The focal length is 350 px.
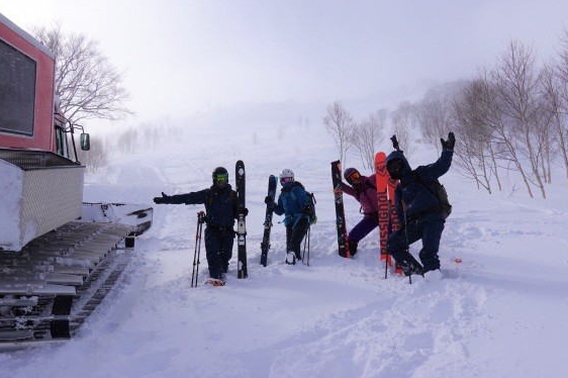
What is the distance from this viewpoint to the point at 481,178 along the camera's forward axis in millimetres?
35944

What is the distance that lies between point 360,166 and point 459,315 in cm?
4641

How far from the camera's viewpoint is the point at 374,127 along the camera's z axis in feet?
165

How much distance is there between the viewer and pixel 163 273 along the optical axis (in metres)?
5.95

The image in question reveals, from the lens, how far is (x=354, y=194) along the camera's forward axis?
690 cm

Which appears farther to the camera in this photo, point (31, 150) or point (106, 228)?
point (106, 228)

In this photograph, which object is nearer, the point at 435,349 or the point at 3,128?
the point at 435,349

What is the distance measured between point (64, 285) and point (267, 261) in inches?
144

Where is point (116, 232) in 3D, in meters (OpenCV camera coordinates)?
(-2.69, 0.71, 5.59)

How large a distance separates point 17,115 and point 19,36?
957 millimetres

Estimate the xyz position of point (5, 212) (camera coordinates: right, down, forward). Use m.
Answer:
(-2.26, 0.19, 2.82)

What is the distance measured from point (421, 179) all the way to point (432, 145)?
195ft

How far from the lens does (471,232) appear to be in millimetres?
7495

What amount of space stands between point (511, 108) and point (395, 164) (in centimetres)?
2307

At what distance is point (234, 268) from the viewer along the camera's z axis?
238 inches

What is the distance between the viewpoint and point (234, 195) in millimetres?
5710

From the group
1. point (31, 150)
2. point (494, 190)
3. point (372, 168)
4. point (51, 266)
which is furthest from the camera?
point (372, 168)

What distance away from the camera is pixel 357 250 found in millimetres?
6599

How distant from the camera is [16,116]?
416 centimetres

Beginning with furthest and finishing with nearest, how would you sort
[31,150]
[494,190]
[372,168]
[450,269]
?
[372,168] → [494,190] → [450,269] → [31,150]

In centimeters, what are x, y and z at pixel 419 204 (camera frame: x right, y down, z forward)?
(187, 21, 475)

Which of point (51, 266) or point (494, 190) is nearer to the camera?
point (51, 266)

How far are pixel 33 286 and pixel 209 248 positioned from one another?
2551 mm
